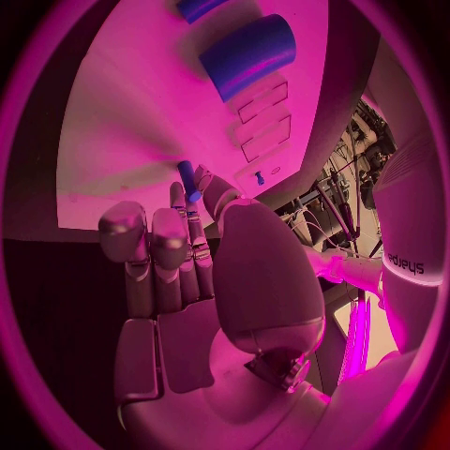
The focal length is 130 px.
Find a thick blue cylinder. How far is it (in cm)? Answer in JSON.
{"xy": [185, 168], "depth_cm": 13.1}
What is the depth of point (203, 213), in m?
0.31
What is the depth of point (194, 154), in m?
0.14
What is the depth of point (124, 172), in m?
0.11
